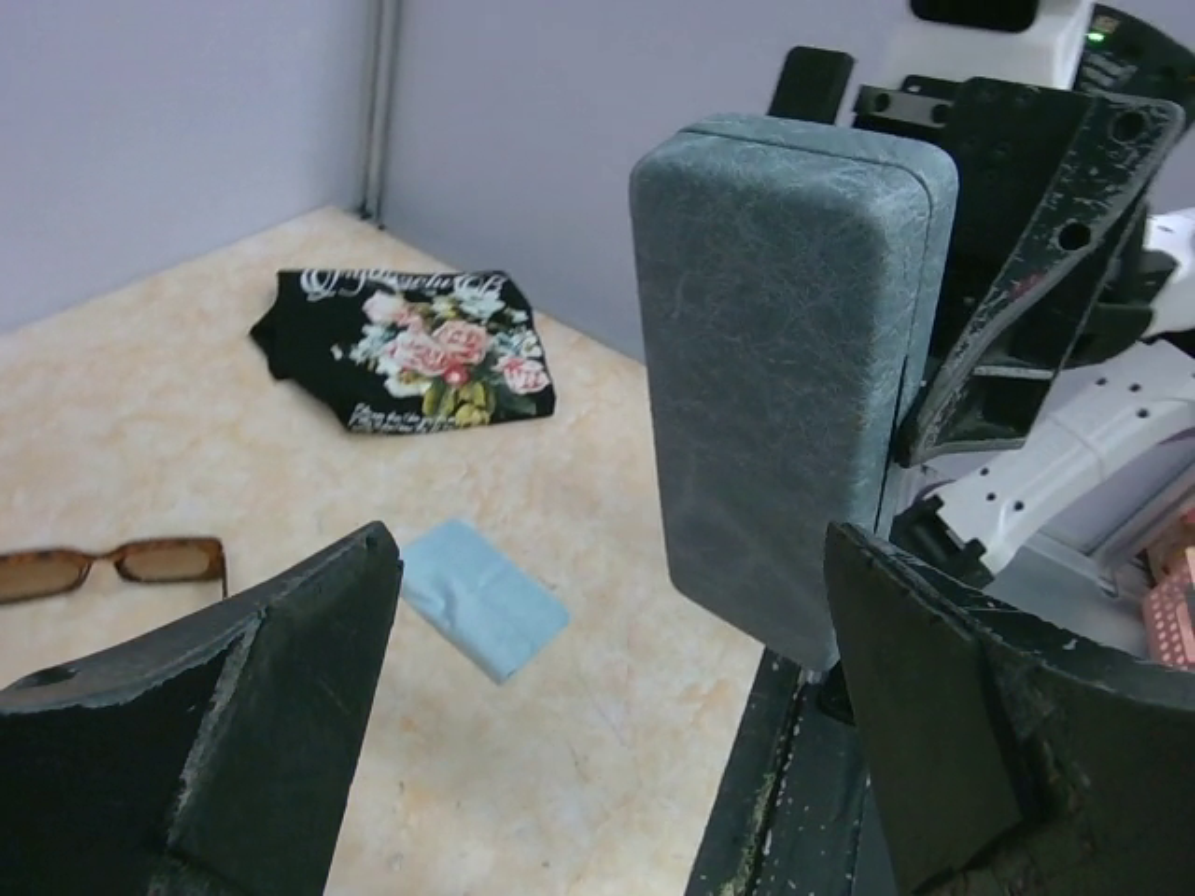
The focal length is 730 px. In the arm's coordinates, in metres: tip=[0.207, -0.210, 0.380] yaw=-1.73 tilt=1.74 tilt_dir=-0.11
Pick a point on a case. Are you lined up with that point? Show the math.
Case: at (785, 374)
Spot straight below the gripper: below the picture
Error right in the picture: about 0.037 m
Error up in the picture: about 0.043 m
Picture right, in the arm's axes = (cos(yaw), sin(yaw)) = (cos(-1.73), sin(-1.73)) = (-0.159, -0.987)
Picture up, in the arm's axes = (-sin(yaw), cos(yaw)) = (0.987, -0.159)
Move = error right * picture right + error up * picture up = 0.037 * (-0.159, -0.987) + 0.043 * (0.987, -0.159) = (0.037, -0.043) m
Goal = tip + move = (0.207, -0.210) + (0.037, -0.043) = (0.244, -0.253) m
Distance to move = sqrt(0.037^2 + (-0.043)^2) = 0.057 m
Lined up (within 0.02 m)? 0.057 >= 0.02, so no
